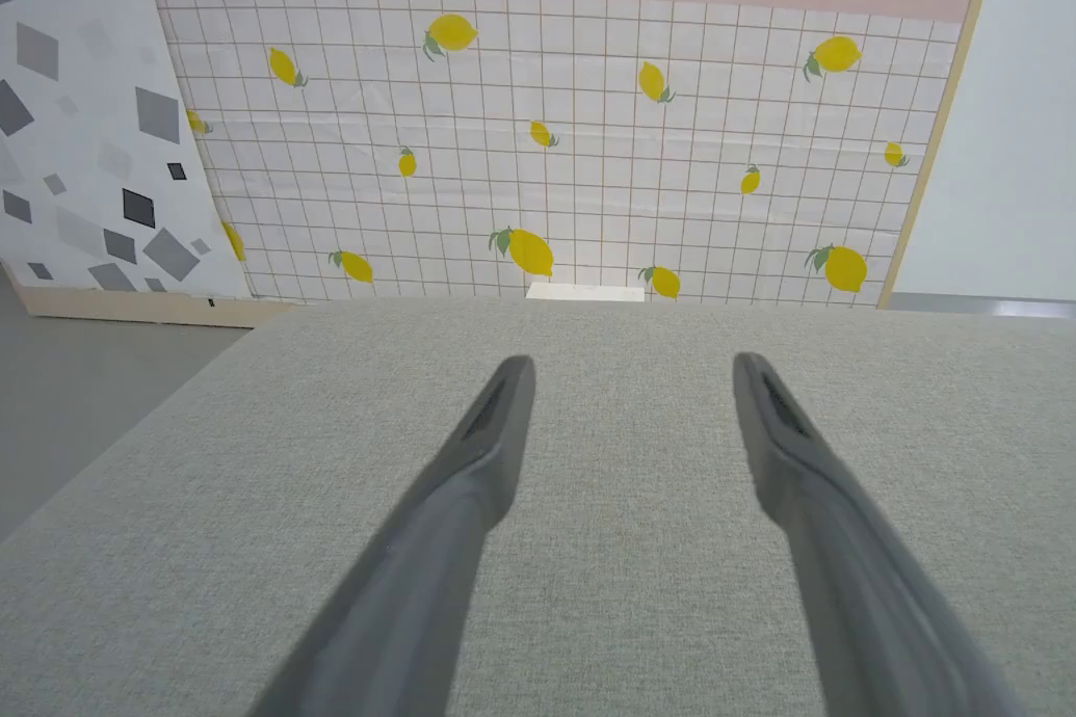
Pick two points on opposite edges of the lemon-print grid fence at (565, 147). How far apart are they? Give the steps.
True span ≈ 124.2 cm
Endpoints: (198, 144), (924, 150)
Span in pixels = √((924 − 198)² + (150 − 144)²) = 726 px
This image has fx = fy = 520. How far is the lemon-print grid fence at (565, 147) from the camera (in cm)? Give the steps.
Depth = focal length × true span / span in pixels = 520 × 124.2 / 726 = 89.0 cm
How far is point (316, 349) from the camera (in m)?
0.395
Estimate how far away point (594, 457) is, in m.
0.278
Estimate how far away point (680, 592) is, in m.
0.213
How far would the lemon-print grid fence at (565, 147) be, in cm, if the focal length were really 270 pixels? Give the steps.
Depth = focal length × true span / span in pixels = 270 × 124.2 / 726 = 46.2 cm
